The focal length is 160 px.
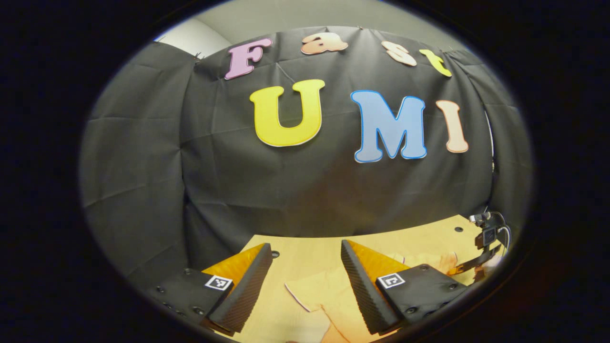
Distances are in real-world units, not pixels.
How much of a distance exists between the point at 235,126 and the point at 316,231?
651 millimetres

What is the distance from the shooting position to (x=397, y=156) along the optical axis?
1.786ft

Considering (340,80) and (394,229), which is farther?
(394,229)

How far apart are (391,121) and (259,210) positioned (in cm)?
71.7

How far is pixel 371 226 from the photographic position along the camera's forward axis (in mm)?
613

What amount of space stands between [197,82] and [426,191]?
1442 mm

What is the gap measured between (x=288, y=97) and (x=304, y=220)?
23.69 inches

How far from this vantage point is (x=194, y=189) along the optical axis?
66.3 cm

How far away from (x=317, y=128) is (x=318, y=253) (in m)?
0.561

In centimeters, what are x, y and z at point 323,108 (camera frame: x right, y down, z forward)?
(7.5, -30.2, 54.7)

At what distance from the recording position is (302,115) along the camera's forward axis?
1.851 feet

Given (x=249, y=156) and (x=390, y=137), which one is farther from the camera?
(x=249, y=156)

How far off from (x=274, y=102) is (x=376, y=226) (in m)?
0.766

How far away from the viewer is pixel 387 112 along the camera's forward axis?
1.671ft

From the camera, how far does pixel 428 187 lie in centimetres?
54.7

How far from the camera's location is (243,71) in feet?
1.804

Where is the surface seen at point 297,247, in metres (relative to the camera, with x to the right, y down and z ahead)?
(-0.033, 0.348, 0.579)

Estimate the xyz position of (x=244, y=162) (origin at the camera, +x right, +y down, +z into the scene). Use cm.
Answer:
(-26.2, -6.3, 62.1)

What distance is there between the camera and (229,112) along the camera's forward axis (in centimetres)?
59.3

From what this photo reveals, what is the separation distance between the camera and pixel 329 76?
517 mm
